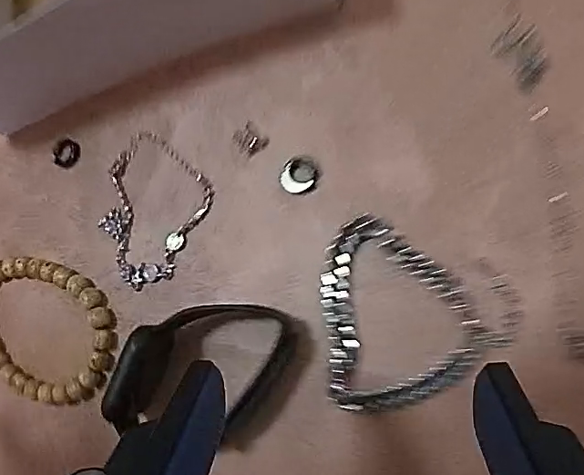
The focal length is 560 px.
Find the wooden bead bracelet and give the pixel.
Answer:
(47,332)

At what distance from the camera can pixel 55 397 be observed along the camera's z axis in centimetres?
22.9

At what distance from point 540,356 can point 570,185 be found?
0.064m

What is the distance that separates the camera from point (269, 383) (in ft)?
0.672

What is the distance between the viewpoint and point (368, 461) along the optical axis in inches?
7.70

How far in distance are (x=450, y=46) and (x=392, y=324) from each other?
112 millimetres

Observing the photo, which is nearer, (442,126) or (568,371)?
(568,371)

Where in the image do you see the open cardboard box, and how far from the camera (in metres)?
(134, 13), 0.196 metres

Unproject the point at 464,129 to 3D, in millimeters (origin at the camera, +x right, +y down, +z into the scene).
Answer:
(65, -41, 204)

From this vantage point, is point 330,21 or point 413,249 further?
point 330,21

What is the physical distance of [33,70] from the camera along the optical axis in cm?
21.2

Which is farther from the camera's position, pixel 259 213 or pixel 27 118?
pixel 27 118

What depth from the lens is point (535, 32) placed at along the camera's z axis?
201mm

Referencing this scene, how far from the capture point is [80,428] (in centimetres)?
22.8

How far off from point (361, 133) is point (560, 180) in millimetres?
79

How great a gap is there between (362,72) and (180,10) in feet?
0.250

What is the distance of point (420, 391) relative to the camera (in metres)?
0.195

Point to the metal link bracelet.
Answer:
(398, 314)

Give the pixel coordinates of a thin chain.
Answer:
(157, 213)

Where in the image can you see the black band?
(207, 359)

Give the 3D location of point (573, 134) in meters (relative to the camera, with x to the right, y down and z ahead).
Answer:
(0.106, -0.039, 0.193)

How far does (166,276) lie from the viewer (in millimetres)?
226
